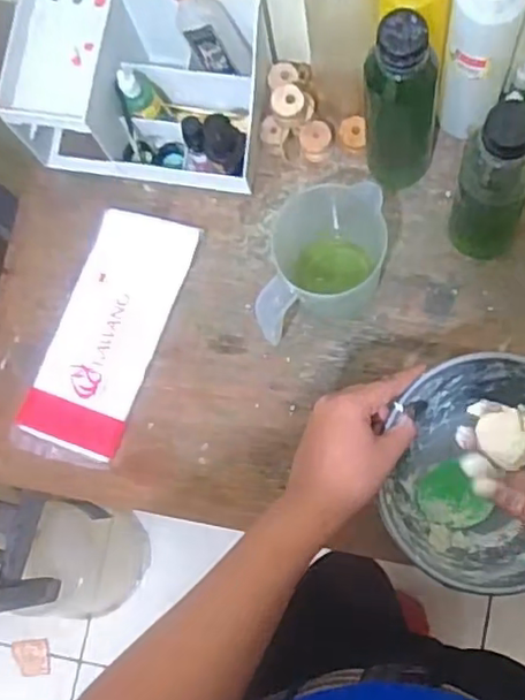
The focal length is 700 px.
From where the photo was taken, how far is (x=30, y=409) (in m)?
0.744

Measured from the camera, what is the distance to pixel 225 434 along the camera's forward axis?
2.339 ft

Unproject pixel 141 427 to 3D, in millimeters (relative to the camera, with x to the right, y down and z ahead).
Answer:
(-121, 84, 726)

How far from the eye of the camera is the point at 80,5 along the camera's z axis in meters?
0.775

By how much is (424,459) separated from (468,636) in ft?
2.530

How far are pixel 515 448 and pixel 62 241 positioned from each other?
0.519 metres

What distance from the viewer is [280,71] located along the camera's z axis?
30.59 inches

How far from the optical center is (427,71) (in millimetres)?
612

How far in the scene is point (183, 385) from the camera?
2.398 feet

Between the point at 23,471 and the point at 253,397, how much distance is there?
0.801ft

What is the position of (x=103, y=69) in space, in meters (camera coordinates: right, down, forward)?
(-0.145, -0.256, 0.741)

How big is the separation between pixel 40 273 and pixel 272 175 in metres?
0.263

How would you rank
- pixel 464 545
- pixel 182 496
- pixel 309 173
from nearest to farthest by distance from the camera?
pixel 464 545 < pixel 182 496 < pixel 309 173

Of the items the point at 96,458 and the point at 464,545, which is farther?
the point at 96,458

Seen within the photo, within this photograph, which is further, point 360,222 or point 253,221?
point 253,221

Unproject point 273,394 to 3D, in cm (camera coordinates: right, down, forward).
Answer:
(1.3, 4.9, 71.3)

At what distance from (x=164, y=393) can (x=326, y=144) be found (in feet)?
1.001

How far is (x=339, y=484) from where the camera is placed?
1.696ft

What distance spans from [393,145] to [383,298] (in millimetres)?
143

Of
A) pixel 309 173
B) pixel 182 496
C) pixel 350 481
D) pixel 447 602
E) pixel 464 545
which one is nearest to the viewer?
pixel 350 481

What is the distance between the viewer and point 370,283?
70.0 cm

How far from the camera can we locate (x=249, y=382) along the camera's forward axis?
72.0 cm

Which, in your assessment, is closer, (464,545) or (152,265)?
(464,545)
